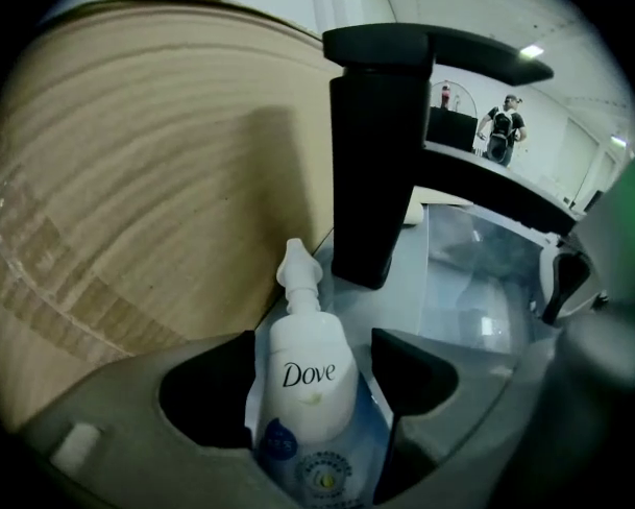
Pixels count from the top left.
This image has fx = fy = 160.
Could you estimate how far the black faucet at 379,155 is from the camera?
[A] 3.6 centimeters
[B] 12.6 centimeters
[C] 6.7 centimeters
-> [C]
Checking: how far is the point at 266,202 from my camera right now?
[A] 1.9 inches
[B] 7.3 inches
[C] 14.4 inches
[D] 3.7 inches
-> [D]
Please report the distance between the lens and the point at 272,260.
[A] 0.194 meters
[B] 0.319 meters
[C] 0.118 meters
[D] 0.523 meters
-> [C]
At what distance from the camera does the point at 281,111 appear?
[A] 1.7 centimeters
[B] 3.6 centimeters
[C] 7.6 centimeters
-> [C]
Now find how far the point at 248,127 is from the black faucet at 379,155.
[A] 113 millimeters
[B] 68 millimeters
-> [B]
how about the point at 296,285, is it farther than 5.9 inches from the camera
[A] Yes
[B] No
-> [B]
